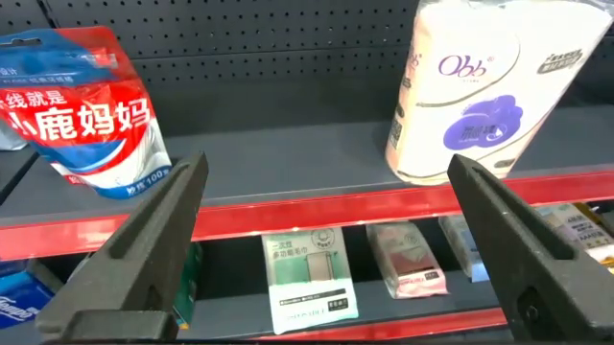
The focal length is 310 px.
- In terms of distance to the camera, which is greater: the standing pack seen at x=484, y=86 or pixel x=230, y=62?
- pixel x=230, y=62
- what is distance of pixel x=58, y=139 to the camera
Use centimeters. Roughly is fine.
- 31 centimetres
- how far away is pixel x=576, y=327 from the camera in this shot
Use centimeters. Roughly is fine.
- 7 centimetres
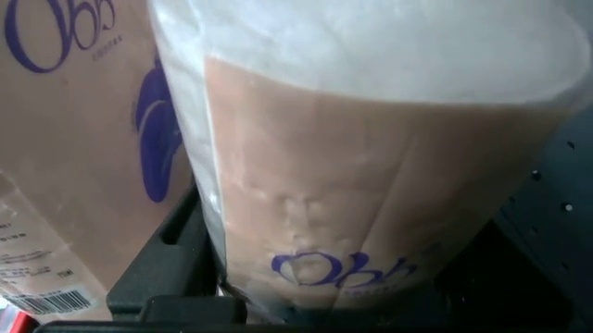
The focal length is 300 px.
- In terms of distance to the camera, which is greater: pixel x=21, y=292 or pixel x=568, y=166?
- pixel x=568, y=166
- what is distance of the barcode label seen at x=46, y=301 to the camera
Use centimeters. Roughly is fine.
- 12 centimetres
- how far away is pixel x=542, y=213 from the camera in this shot
Use centimeters. Roughly is fine.
- 19 centimetres
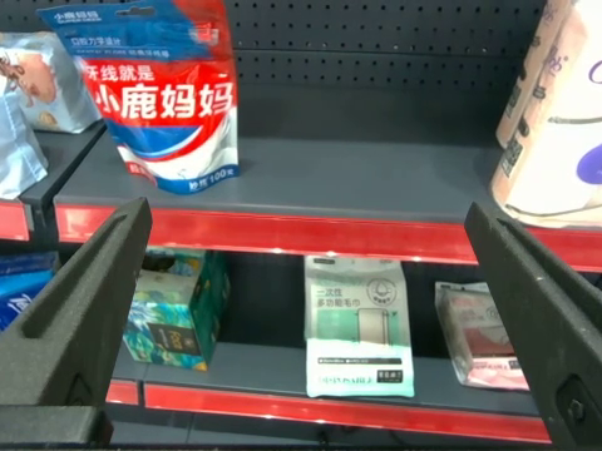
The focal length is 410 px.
- In terms of distance to the camera, which is greater: the red-and-blue pouch seen at x=162, y=93 or pixel x=260, y=144?
- pixel x=260, y=144
- what is distance of the toilet-paper pack seen at x=595, y=125 to the camera
Use centimeters. Roughly is fine.
- 33 centimetres
- how far away is pixel x=152, y=135 from the camera in this shot
Use centimeters. Roughly is fine.
- 38 centimetres
